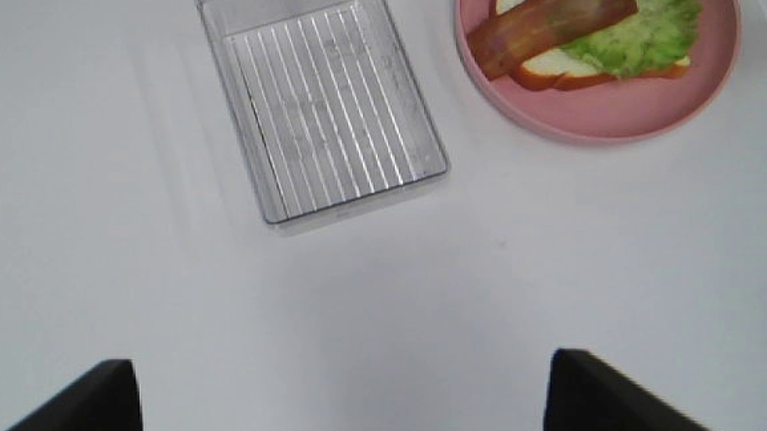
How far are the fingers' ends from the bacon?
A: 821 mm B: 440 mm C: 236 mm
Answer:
B: 440 mm
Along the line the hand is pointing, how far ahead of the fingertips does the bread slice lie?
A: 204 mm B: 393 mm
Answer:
B: 393 mm
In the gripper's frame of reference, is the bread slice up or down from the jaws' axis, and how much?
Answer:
9 mm up
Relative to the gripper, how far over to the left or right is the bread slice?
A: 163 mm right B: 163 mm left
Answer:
A: 163 mm right
